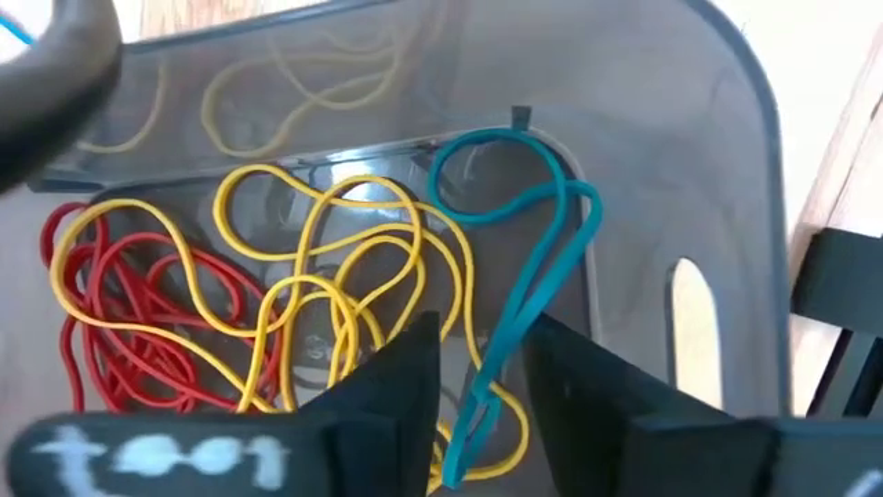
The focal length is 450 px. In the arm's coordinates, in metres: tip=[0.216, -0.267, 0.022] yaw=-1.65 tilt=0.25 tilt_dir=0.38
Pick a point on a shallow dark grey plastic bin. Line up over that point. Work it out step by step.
Shallow dark grey plastic bin: at (632, 73)
Going straight down, the gripper lands at: (488, 303)
Error right in the image: about 0.040 m
Error up in the image: about 0.066 m
Image right, in the arm's axes = (cos(yaw), sin(yaw)) = (cos(-1.65), sin(-1.65)) = (-0.079, -0.997)
Image up, in the arm's axes = (-sin(yaw), cos(yaw)) = (0.997, -0.079)
Move = error right * image right + error up * image up = 0.040 * (-0.079, -0.997) + 0.066 * (0.997, -0.079) = (0.063, -0.045) m
Target = tip + move = (0.216, -0.267) + (0.063, -0.045) = (0.279, -0.312) m
Distance to move = sqrt(0.063^2 + (-0.045)^2) = 0.077 m
Lined up to begin with (within 0.02 m)? 0.077 >= 0.02, so no
